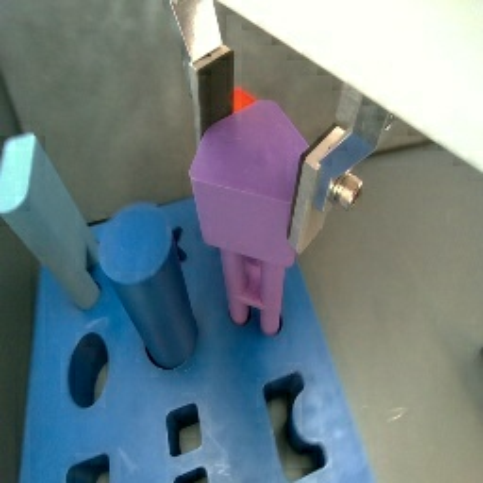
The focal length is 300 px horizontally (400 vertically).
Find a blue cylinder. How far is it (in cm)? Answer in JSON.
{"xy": [138, 251], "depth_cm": 15.8}
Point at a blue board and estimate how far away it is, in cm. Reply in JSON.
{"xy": [131, 431], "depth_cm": 20.8}
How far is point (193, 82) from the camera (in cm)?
14.6
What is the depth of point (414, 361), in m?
0.276
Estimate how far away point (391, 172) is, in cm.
38.4
